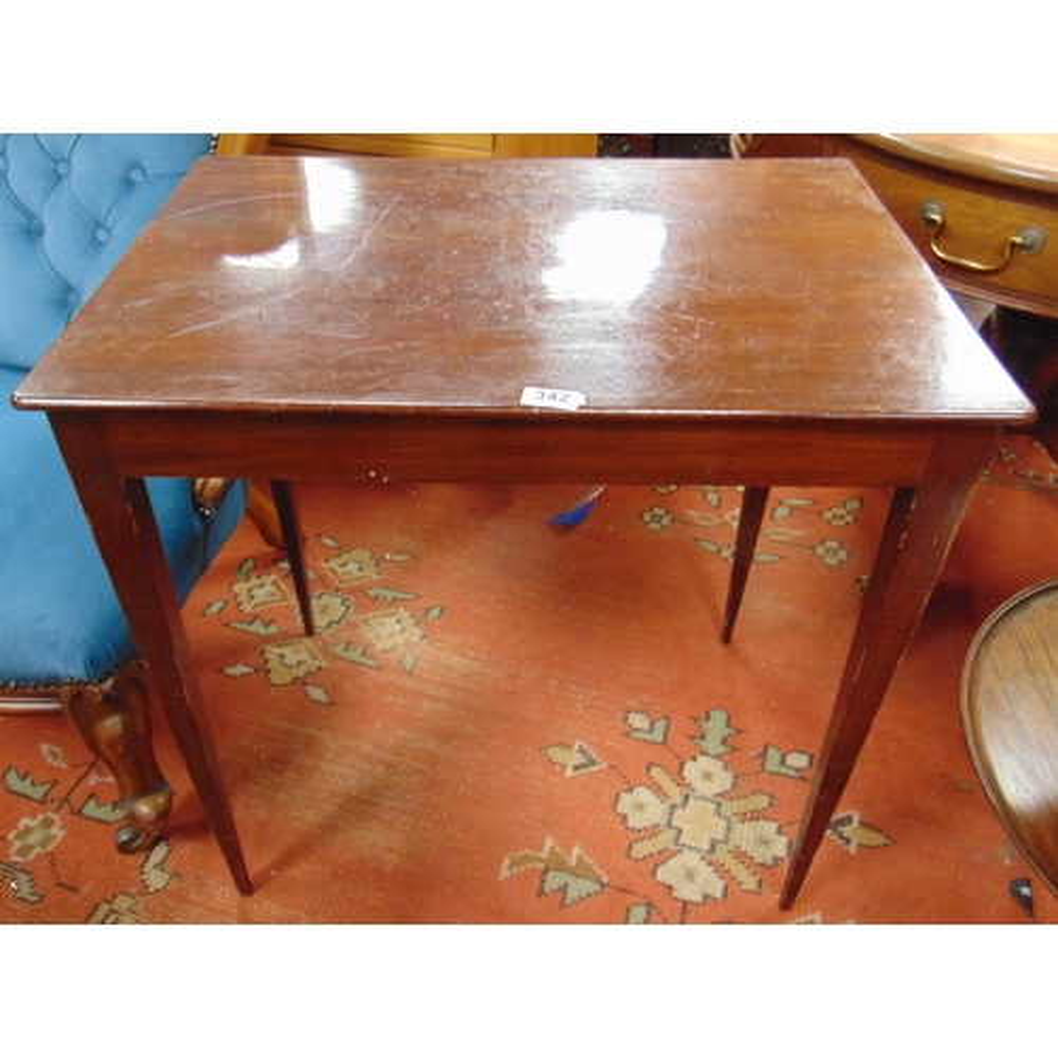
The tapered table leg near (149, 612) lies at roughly 109.0 cm from the camera.
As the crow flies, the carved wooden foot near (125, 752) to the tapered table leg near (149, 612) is 25.9 cm.
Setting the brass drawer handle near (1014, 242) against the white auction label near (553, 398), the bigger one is the brass drawer handle.
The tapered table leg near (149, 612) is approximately 4.3 cm in width.
